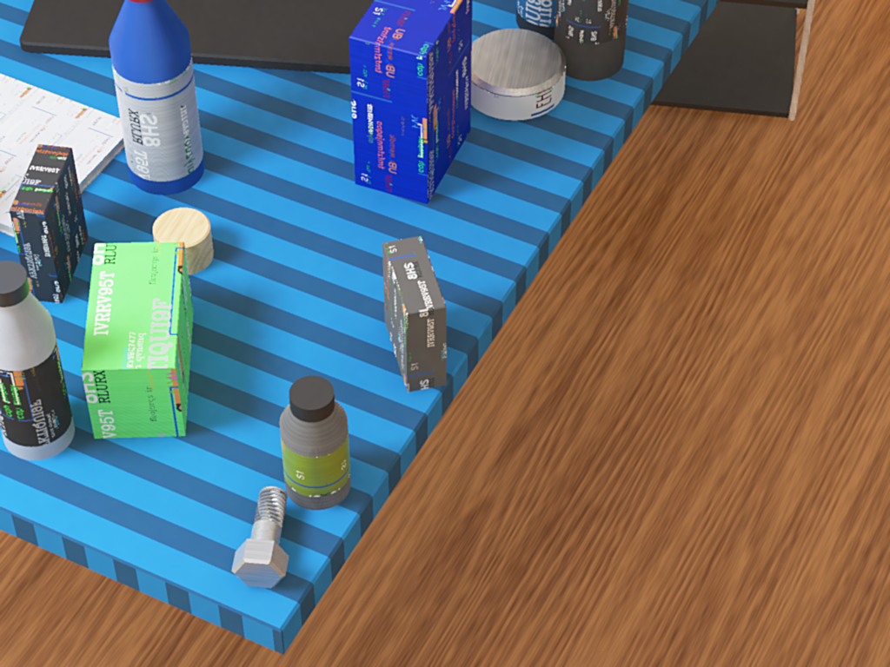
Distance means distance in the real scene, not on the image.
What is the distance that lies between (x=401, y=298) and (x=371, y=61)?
20.5 centimetres

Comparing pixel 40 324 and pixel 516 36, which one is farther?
pixel 516 36

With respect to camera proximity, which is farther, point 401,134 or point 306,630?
point 306,630

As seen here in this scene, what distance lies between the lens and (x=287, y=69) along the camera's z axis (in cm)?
171.1

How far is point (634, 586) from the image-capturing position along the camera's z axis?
7.959ft

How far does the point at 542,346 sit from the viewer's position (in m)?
2.687

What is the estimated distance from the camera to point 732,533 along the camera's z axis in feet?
8.134

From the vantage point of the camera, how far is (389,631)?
93.77 inches

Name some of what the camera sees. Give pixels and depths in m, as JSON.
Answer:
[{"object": "bottle", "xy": [315, 445], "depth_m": 1.348}]

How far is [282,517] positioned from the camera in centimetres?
137.2

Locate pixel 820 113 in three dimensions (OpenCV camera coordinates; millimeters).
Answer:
(554, -326, 3002)

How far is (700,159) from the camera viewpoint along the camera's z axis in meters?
2.934

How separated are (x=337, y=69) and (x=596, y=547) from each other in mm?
942

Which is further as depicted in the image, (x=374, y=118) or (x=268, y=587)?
(x=374, y=118)

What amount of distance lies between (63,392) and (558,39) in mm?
543

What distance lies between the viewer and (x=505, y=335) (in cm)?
270.0

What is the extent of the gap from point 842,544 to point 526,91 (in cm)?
102.9

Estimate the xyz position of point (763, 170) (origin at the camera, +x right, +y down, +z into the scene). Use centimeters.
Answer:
(45.8, -23.4, 291.8)
